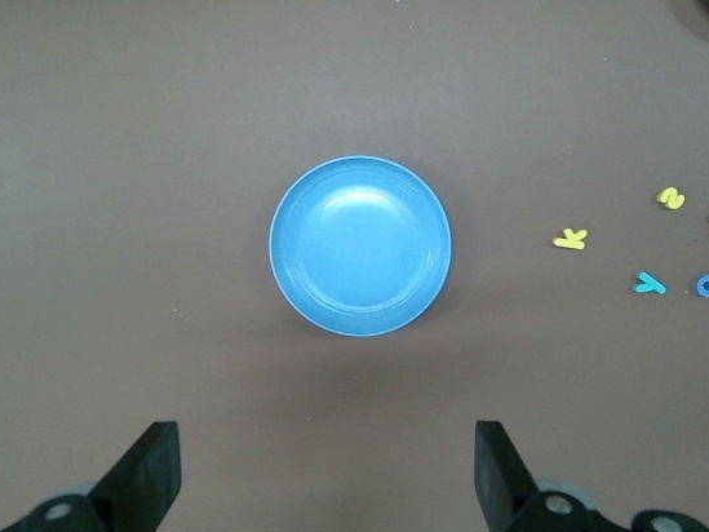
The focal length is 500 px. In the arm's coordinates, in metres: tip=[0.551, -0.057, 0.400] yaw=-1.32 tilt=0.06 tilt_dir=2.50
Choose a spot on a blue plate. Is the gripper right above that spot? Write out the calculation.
Blue plate: pixel (360, 234)
Where the gripper would land: (368, 253)
Error right in the image ≈ -0.008 m
Error up in the image ≈ 0.022 m
Image right, in the arm's axes = (cos(yaw), sin(yaw)) = (cos(-1.32), sin(-1.32)) = (0.248, -0.969)
Image up, in the arm's axes = (-sin(yaw), cos(yaw)) = (0.969, 0.248)
Move = error right × image right + error up × image up = -0.008 × (0.248, -0.969) + 0.022 × (0.969, 0.248) = (0.019, 0.013) m
Goal = tip + move = (0.551, -0.057) + (0.019, 0.013) = (0.570, -0.044) m
Distance to move = √(0.019² + 0.013²) = 0.023 m
Lined up (within 0.02 m)? 0.023 ≥ 0.02, so no
